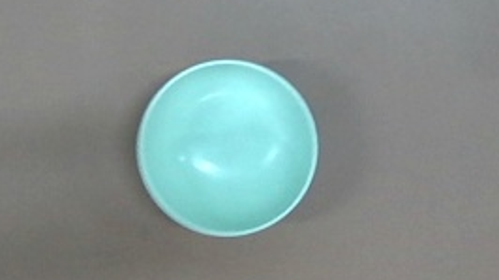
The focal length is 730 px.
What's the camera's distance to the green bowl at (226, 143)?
581mm
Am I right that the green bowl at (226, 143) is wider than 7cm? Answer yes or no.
yes
